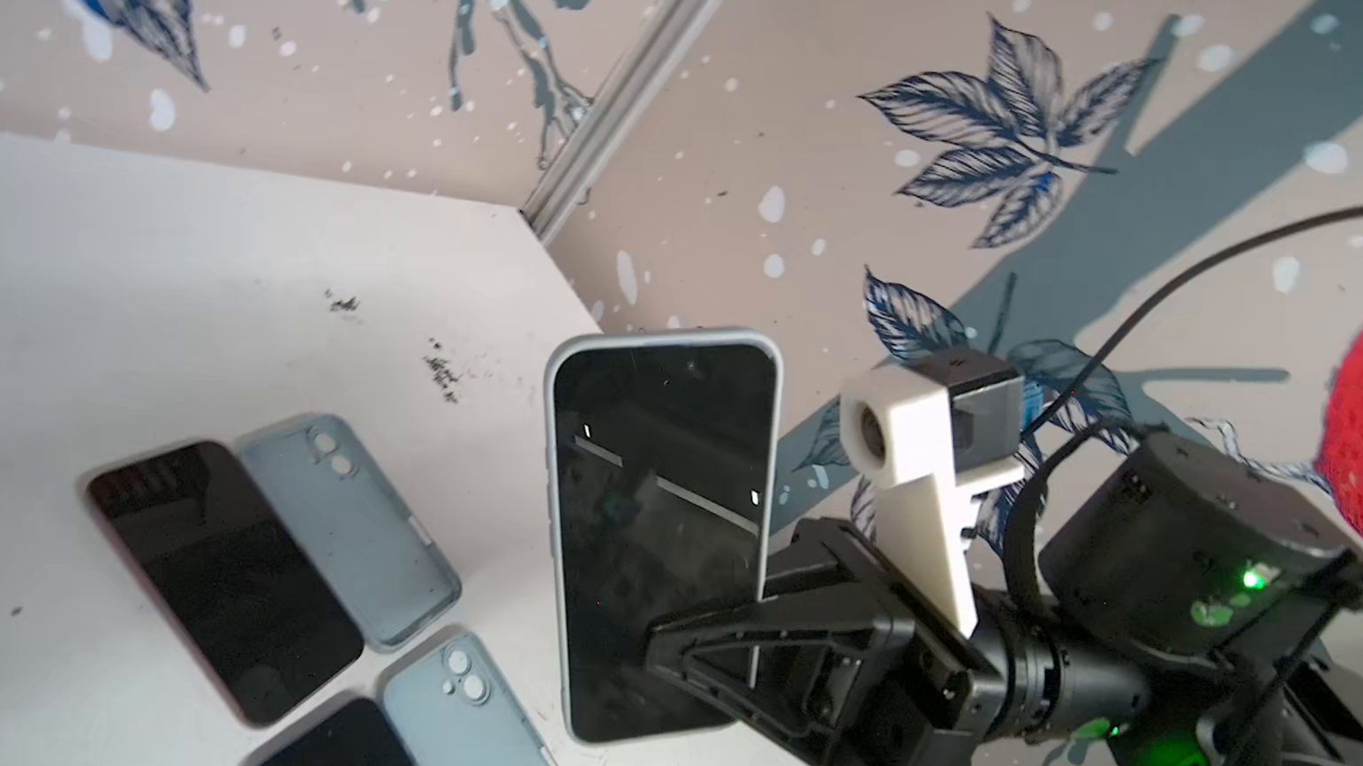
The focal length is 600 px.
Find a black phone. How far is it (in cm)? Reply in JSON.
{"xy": [252, 602], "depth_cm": 31.3}
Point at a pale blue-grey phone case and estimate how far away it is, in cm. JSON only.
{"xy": [481, 756], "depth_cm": 35.4}
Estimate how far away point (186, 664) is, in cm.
28.7
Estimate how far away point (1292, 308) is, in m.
0.464
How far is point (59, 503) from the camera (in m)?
0.289
